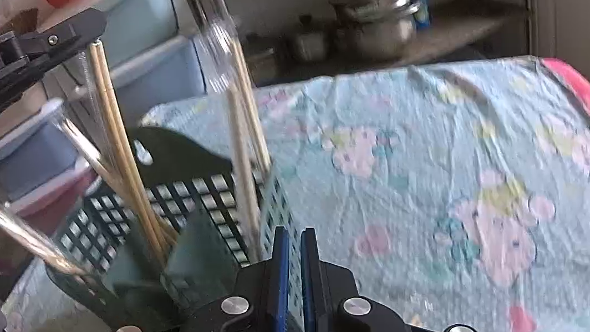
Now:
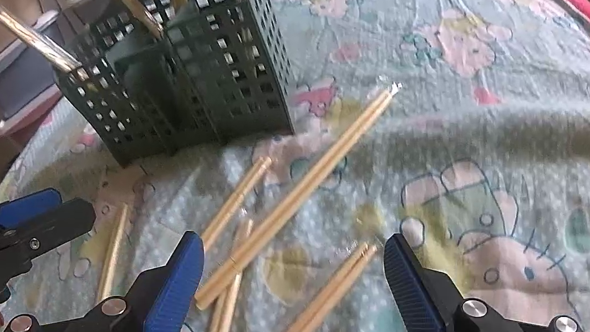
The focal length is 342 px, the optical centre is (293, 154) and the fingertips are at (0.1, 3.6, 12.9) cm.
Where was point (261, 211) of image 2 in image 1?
out of view
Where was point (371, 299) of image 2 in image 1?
out of view
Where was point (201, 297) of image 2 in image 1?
out of view
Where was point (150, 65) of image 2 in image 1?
[152, 291]
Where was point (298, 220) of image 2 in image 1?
out of view
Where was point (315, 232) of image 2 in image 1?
out of view
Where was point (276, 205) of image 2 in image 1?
out of view
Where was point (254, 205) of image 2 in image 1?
out of view
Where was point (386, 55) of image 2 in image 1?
[418, 251]
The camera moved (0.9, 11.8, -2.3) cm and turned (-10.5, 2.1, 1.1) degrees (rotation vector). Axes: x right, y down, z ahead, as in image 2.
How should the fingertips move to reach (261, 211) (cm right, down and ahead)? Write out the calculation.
In image 1: out of view, so can't triangulate
Depth ~ 21.1 cm
Right of the camera = (x - centre x) * depth / focal length = (261 - 293) * 21.1 / 342 = -2.0 cm
Down from the camera = (y - centre y) * depth / focal length = (211 - 154) * 21.1 / 342 = 3.5 cm
From the fingertips = (right, down, depth) - fingertips = (-2.0, 3.5, 21.1) - (0.1, 3.6, 12.9) = (-2.1, -0.1, 8.2) cm
Would the fingertips close on that exact spot? no
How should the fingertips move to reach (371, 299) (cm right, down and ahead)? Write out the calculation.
In image 1: out of view, so can't triangulate
Depth ~ 15.3 cm
Right of the camera ~ 3.8 cm
Down from the camera ~ 7.1 cm
From the fingertips = (right, down, depth) - fingertips = (3.8, 7.1, 15.3) - (0.1, 3.6, 12.9) = (3.7, 3.5, 2.4) cm
Would the fingertips close on that exact spot? no
